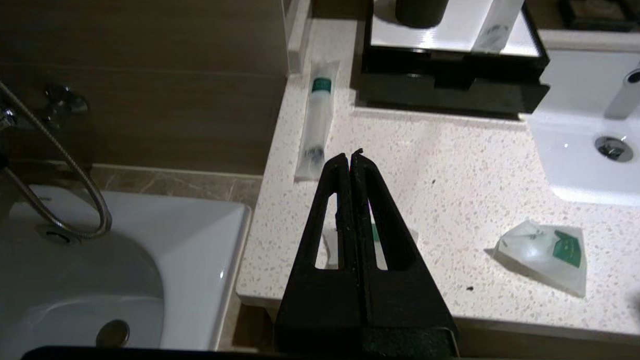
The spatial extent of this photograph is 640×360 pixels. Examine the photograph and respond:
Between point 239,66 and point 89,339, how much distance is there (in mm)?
857

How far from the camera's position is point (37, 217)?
2.135 feet

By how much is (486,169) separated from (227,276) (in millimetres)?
412

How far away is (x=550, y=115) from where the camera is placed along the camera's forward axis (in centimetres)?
60.8

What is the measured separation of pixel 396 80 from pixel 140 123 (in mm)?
455

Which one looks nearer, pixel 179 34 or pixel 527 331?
pixel 527 331

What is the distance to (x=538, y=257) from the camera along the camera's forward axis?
0.289 m

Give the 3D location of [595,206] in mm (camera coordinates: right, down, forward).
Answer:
(287, 28, 347)

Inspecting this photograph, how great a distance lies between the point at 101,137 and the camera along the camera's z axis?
643 mm

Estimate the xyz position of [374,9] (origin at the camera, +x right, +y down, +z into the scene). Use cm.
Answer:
(7.2, -23.0, 45.2)

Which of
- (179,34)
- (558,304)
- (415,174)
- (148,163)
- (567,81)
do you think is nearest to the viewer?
(558,304)

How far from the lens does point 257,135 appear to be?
590 millimetres

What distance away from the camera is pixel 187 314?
1.670 ft

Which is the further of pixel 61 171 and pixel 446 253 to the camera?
pixel 61 171

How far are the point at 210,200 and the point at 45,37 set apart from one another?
13.34 inches

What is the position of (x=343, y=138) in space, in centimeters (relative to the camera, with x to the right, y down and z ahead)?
(2.8, -5.1, 40.9)

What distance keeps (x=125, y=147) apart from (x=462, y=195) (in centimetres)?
62.3

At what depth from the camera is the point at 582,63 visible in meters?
0.540

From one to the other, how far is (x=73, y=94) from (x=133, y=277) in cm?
45.2

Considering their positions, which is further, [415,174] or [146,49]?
[146,49]

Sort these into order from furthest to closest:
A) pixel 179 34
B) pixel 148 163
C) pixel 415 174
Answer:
pixel 148 163 → pixel 179 34 → pixel 415 174

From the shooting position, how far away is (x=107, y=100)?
1.818ft

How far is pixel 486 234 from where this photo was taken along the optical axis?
0.331 m
